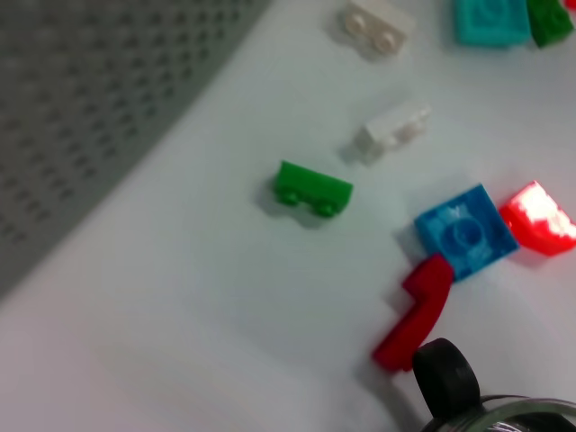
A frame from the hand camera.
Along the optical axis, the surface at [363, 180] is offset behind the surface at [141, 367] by 3.4 centimeters.
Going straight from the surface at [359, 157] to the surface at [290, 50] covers 6.1 centimeters.
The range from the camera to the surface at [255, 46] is 25.7 centimeters.
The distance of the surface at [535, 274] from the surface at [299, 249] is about 10.5 centimeters.
